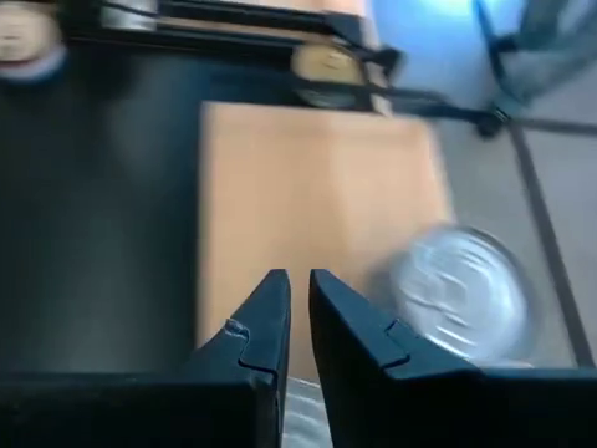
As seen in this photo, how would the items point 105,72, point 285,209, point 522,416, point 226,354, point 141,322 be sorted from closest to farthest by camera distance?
point 522,416, point 226,354, point 285,209, point 141,322, point 105,72

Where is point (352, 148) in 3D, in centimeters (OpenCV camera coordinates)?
(4.4, -6.3, 34.2)

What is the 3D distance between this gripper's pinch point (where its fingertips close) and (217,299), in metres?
0.17

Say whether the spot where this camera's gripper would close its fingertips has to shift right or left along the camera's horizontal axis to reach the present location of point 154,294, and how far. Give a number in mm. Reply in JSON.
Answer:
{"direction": "left", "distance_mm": 148}

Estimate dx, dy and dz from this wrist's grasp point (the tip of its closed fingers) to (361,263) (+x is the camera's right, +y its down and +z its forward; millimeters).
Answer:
(43, 11, 194)

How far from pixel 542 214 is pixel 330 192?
1.63m

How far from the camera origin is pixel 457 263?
0.824 feet

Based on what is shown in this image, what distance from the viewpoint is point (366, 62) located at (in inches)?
22.29

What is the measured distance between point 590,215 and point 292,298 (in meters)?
1.86

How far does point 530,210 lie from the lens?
165.4 centimetres

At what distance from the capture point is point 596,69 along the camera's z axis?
213.1cm

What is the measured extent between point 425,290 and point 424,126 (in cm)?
18.4

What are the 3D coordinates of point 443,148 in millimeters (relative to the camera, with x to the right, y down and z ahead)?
(582, -305, 1678)

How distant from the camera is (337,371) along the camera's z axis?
3.11 inches

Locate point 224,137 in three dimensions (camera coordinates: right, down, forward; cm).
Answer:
(-5.9, -6.9, 31.9)

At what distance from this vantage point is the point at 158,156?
0.46 m

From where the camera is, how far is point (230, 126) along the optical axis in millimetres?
324

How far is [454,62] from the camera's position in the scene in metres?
1.92

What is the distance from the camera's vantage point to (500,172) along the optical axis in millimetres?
1701

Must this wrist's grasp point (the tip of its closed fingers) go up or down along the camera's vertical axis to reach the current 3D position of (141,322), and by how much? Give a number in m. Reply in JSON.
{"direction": "down", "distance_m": 0.079}

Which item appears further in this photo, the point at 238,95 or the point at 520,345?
the point at 238,95

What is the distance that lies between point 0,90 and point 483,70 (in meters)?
2.00

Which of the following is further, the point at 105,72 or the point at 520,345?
the point at 105,72

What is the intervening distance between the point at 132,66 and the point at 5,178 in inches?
8.10

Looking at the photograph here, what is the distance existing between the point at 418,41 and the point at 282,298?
2.10m

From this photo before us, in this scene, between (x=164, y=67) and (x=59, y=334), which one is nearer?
(x=59, y=334)

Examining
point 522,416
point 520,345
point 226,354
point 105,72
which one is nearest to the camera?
point 522,416
